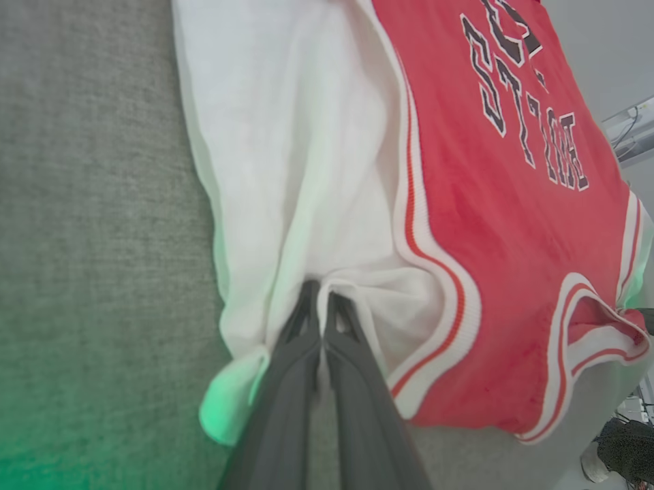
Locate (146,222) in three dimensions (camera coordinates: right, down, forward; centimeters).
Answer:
(-4.2, -0.5, 7.7)

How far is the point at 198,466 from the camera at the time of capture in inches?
2.98

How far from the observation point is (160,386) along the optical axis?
73 millimetres

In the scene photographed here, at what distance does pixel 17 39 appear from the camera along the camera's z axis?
0.219 feet

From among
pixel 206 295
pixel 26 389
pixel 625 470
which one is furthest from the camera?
pixel 625 470

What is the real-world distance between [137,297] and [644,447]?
1.44 metres

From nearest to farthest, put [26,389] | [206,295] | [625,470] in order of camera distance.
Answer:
1. [26,389]
2. [206,295]
3. [625,470]

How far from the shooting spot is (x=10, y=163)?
6.4 cm

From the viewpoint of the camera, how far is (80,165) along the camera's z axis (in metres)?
0.07

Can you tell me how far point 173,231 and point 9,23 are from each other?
57 millimetres

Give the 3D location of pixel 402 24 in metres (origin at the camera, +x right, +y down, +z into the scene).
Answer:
(0.035, -0.101, 0.149)

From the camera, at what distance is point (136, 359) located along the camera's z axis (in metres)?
0.07

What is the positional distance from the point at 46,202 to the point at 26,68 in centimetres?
3.0

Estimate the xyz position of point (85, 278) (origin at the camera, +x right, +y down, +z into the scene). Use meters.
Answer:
(-0.050, 0.007, 0.068)

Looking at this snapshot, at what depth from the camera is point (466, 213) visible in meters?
0.15

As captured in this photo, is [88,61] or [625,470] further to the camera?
[625,470]

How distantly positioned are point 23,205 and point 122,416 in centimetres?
4.7

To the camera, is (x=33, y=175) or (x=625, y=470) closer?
(x=33, y=175)

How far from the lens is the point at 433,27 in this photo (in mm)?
167

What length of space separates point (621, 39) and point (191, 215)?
1.17 meters

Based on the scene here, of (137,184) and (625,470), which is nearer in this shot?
(137,184)

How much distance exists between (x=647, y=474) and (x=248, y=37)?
145.4cm

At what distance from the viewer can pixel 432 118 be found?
0.490 feet
